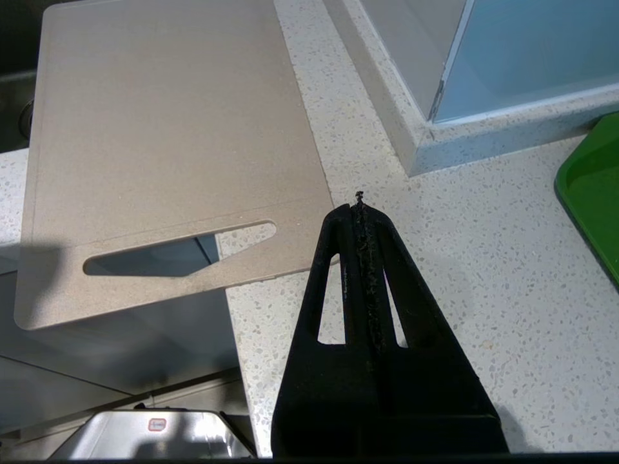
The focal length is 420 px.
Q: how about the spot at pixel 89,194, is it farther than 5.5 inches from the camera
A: yes
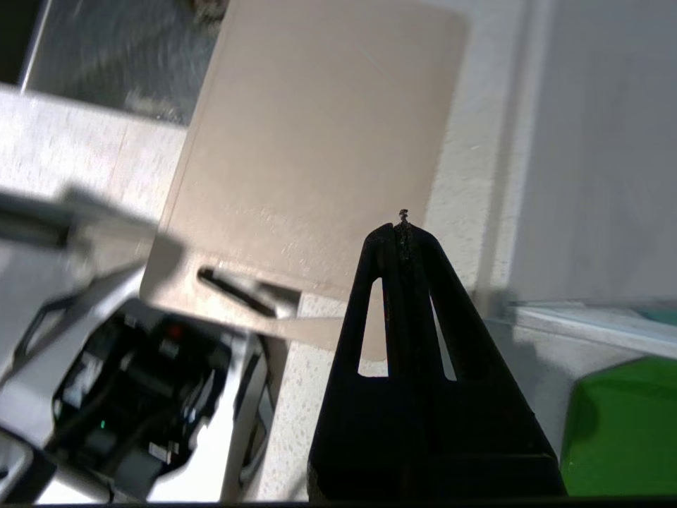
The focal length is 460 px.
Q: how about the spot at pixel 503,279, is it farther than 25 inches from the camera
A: no
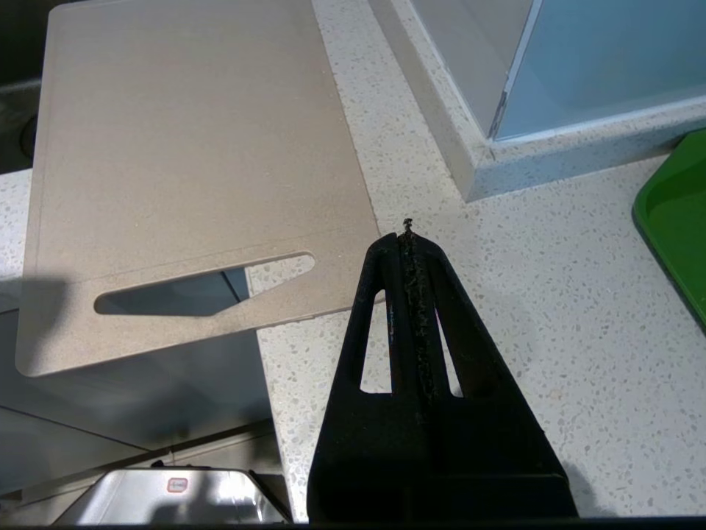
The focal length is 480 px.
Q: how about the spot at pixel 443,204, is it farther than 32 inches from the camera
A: no
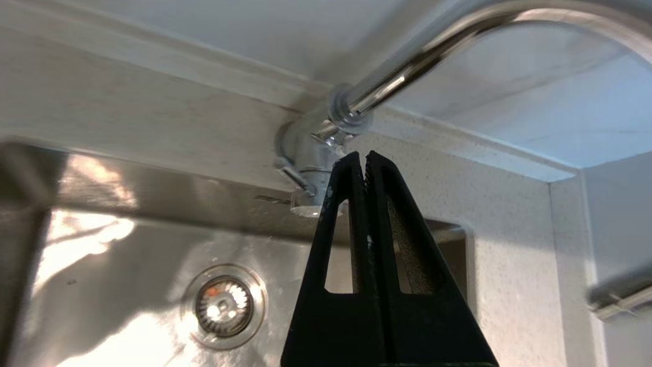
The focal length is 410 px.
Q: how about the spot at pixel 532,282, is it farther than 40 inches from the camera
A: no
